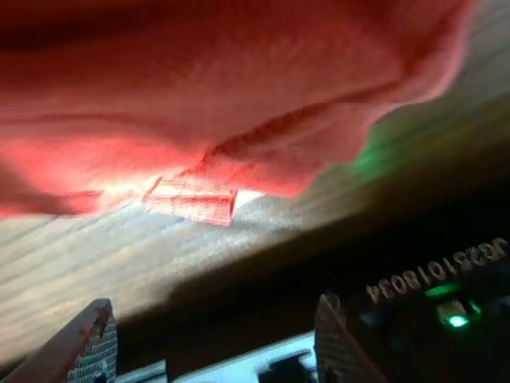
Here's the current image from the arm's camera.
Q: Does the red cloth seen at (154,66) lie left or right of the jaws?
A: Left
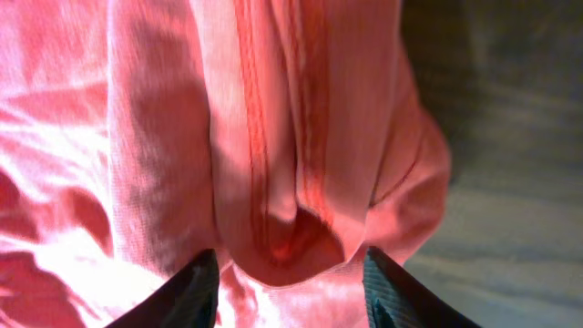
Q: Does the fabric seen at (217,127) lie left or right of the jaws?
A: Left
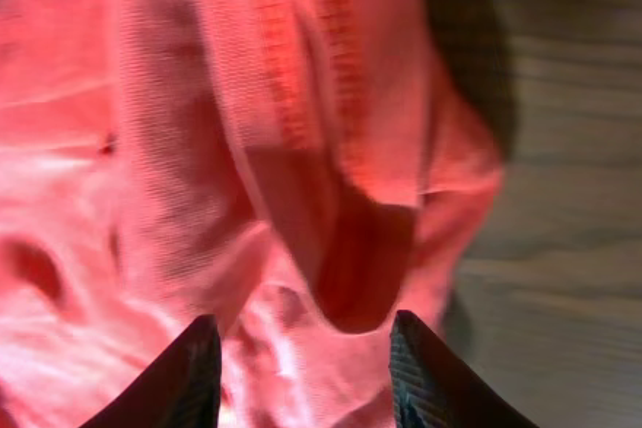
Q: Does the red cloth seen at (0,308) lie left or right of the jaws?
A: Left
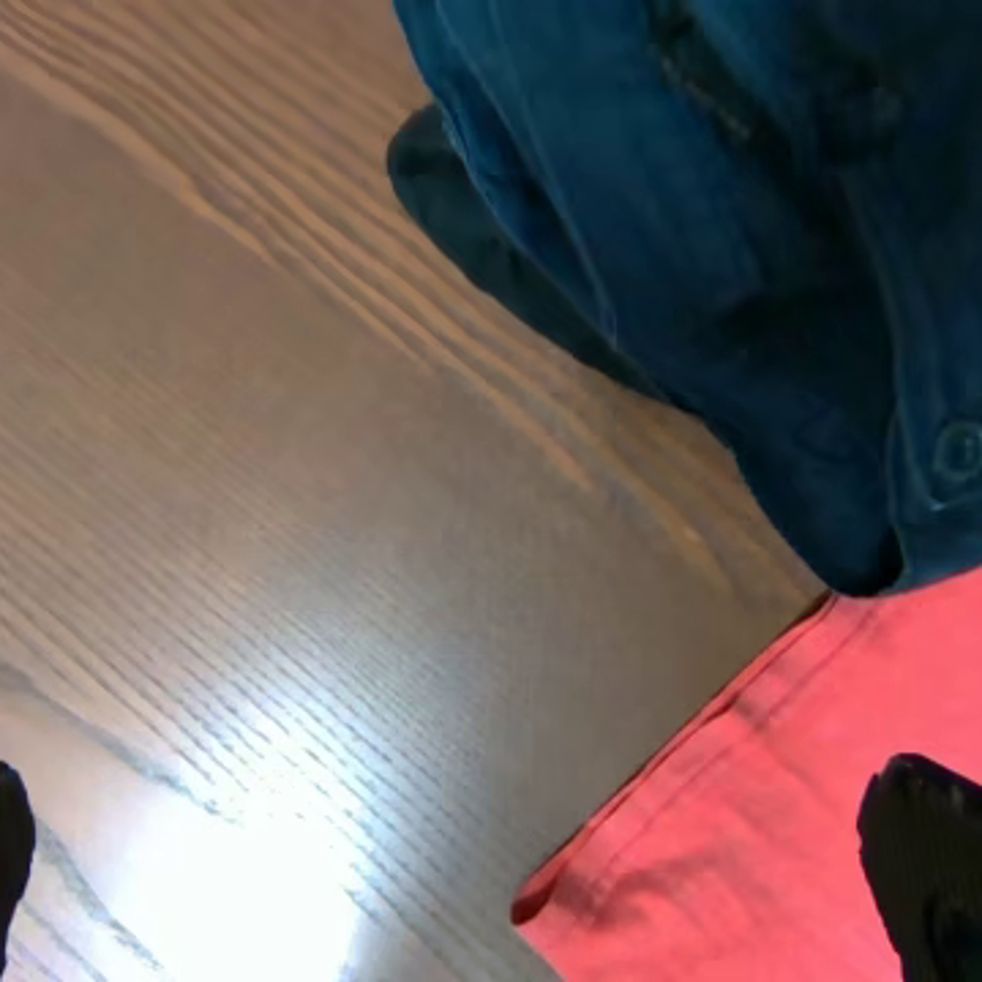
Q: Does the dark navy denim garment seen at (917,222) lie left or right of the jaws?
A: Right
